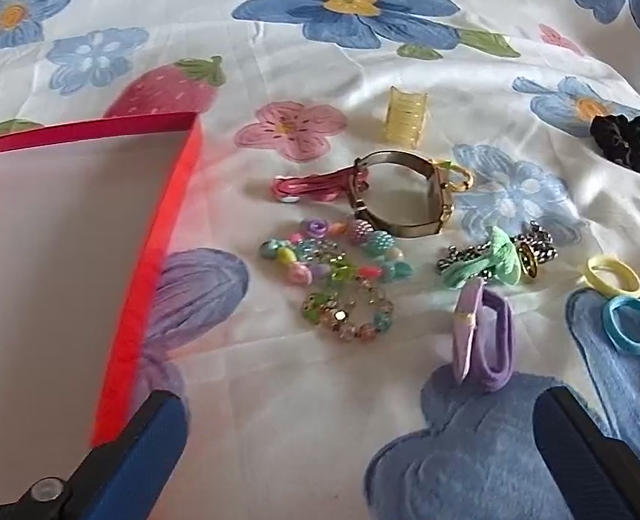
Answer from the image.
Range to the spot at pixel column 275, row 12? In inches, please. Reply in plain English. 19.0 in or so.
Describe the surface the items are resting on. A white fabric with a floral print
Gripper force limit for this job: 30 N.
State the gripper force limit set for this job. 30 N
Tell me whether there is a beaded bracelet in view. Yes, there is a colorful beaded bracelet in view.
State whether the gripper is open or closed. It is open
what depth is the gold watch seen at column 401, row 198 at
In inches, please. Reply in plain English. About 11.0 in.
